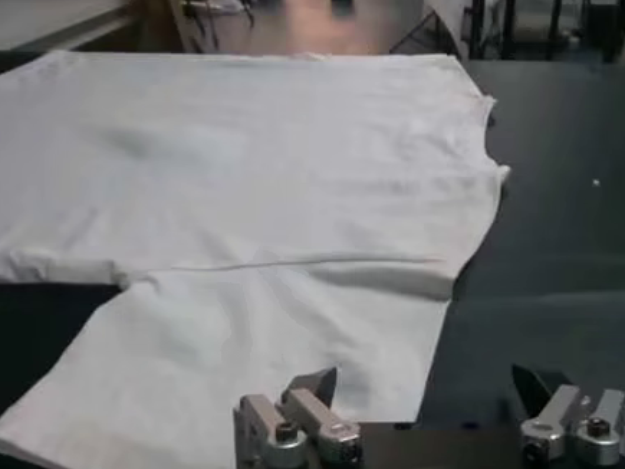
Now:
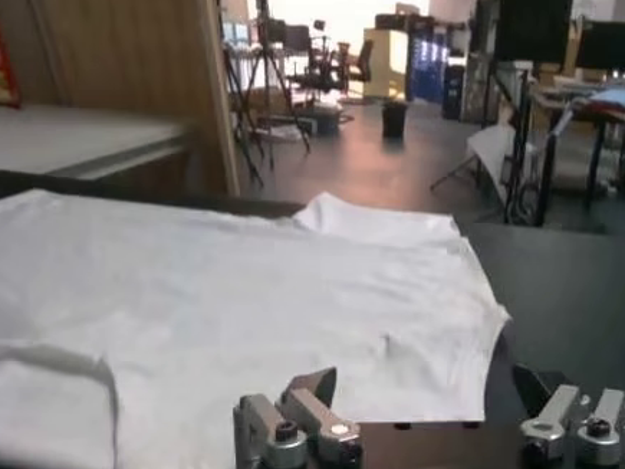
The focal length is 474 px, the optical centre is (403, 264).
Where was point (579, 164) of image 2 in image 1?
[541, 14]
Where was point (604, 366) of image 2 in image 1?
[563, 153]
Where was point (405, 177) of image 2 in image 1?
[361, 43]
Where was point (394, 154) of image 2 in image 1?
[345, 19]
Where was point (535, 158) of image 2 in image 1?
[495, 10]
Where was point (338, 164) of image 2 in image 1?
[287, 35]
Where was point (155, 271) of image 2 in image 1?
[175, 121]
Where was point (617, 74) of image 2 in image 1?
out of view
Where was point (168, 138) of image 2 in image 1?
[117, 9]
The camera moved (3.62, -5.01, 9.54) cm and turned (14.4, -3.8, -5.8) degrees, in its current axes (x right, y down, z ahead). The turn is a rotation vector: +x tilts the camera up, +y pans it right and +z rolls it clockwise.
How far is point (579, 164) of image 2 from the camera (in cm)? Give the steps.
In image 1: (541, 14)
Lens distortion: small
Corrected for the turn = (541, 14) rotated by (-14.4, 3.8, 5.8) degrees = (579, 162)
Shift in y = 162 - 164 = -2 px, too small to triangulate
Estimated depth ≈ 392.4 cm
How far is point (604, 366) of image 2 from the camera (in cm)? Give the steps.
In image 1: (563, 153)
Lens distortion: small
Corrected for the turn = (563, 153) rotated by (-14.4, 3.8, 5.8) degrees = (599, 291)
Shift in y = 291 - 366 = -75 px
Pixels from centre = 291 - 264 = 27 px
Depth = (focal length * move down - pixels from centre * move ahead) / shift = (474 * (-5.01) - 27 * 9.54) / (-75) = (-2374.74 - 257.58) / (-75) = -2632.32 / (-75) = 35.1 cm
